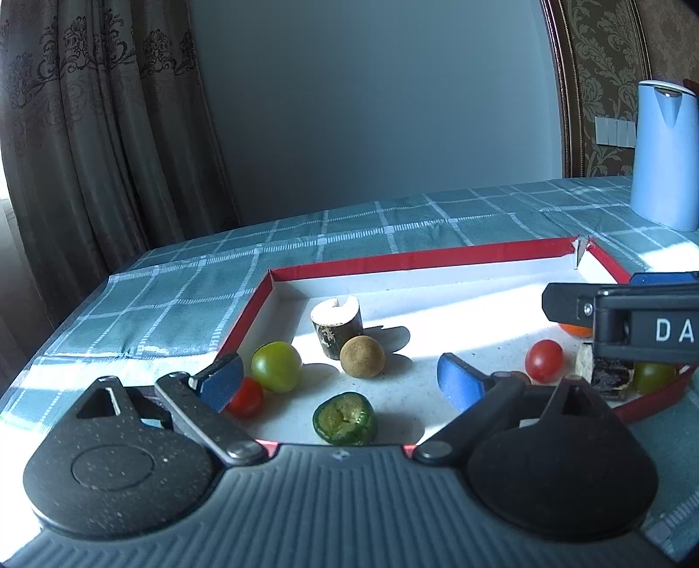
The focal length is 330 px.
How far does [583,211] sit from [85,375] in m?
0.685

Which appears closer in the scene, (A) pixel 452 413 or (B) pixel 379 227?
(A) pixel 452 413

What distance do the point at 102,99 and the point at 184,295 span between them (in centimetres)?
73.0

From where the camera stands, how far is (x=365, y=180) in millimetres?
1098

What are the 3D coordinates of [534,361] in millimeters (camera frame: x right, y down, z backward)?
(121, 53, -172)

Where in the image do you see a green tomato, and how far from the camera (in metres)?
[276,366], 0.199 metres

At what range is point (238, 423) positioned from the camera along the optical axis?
188mm

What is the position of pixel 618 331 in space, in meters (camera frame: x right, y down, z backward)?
(0.108, 0.021, -0.091)

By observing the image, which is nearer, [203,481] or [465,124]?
[203,481]

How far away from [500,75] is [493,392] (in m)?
1.077

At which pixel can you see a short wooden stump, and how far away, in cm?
(337, 324), 21.6 cm

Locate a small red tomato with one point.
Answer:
[246, 396]

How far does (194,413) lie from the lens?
74mm

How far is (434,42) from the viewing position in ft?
2.629

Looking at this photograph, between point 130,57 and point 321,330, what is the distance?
99.9cm

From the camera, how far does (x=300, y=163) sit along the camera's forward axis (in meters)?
1.122

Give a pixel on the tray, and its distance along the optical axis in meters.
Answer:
(411, 261), 0.292 meters

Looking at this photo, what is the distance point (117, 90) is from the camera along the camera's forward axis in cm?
65.8

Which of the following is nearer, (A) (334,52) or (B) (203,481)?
(B) (203,481)

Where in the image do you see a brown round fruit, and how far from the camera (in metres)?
[361,356], 0.200 metres

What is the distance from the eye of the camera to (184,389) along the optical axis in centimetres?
8.6

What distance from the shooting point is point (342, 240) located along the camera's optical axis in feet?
1.429
